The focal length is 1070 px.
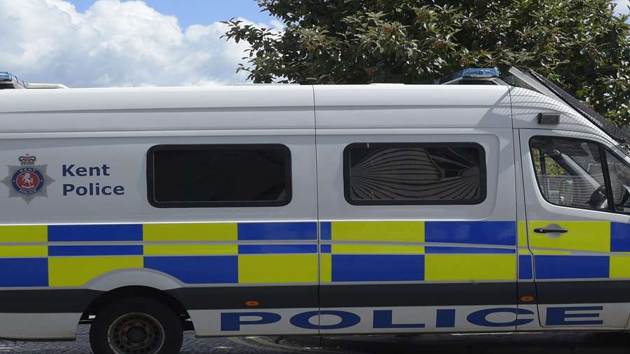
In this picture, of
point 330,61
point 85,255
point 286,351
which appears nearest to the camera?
point 85,255

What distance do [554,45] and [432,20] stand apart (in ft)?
5.71

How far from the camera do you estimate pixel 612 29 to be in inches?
584

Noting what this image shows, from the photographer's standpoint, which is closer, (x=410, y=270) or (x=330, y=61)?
(x=410, y=270)

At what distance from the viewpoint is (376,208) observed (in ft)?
30.4

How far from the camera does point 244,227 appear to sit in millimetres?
9128

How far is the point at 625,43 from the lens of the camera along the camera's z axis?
1495 centimetres

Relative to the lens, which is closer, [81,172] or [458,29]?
[81,172]

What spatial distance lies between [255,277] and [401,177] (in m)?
1.53

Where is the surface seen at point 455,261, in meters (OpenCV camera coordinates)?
(1.20, 0.73, 9.30)

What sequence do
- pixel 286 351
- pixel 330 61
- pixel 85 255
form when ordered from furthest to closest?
1. pixel 330 61
2. pixel 286 351
3. pixel 85 255

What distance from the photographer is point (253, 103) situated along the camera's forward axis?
9.24m

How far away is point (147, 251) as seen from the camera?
355 inches

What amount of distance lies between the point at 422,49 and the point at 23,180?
217 inches

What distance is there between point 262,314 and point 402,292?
1.22 m

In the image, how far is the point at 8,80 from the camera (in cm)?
956

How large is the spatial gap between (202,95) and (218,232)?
47.6 inches

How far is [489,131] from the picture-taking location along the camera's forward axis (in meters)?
9.44

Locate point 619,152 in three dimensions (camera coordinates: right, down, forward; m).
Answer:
(2.65, -0.21, 9.62)

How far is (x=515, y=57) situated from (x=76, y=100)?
19.2ft

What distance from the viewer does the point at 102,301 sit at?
9.15 metres

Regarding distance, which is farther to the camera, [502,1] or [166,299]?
[502,1]

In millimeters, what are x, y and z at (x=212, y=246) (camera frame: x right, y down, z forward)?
(-877, 598, 9084)
